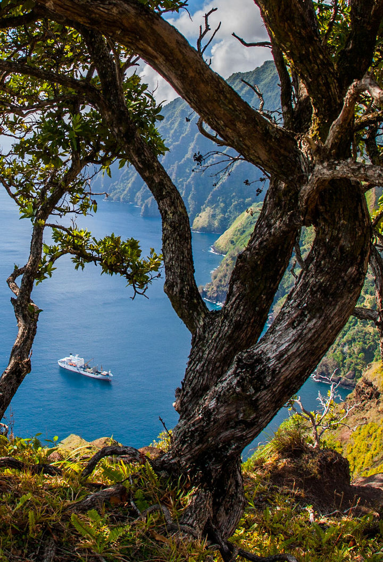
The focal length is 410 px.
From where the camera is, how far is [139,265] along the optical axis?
166 inches

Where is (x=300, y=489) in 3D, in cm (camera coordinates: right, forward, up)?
(128, 478, -245)

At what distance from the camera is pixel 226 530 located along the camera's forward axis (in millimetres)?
2578

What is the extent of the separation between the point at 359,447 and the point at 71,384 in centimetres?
3275

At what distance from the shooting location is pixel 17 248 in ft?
185

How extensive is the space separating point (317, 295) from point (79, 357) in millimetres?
41361

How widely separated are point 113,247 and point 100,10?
2.32 m

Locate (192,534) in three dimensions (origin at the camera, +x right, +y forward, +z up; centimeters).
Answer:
(0, 227, -141)

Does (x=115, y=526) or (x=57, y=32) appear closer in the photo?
(x=115, y=526)

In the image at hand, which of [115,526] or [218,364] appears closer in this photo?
[115,526]

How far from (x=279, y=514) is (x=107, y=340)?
44.0 meters

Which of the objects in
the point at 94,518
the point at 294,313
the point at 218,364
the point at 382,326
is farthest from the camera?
the point at 382,326

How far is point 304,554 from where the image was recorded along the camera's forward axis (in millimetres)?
2965

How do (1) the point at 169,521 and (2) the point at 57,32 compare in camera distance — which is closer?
(1) the point at 169,521

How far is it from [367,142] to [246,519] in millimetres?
4184

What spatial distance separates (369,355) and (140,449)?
6538cm

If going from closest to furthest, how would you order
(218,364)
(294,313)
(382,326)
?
(294,313) < (218,364) < (382,326)

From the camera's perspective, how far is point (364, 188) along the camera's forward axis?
12.0 feet

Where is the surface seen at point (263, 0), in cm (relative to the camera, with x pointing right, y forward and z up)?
(40, 229, 157)

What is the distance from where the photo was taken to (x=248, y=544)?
3.11 metres

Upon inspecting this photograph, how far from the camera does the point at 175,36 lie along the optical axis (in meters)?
2.31

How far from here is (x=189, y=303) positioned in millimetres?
3172

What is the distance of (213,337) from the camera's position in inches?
120
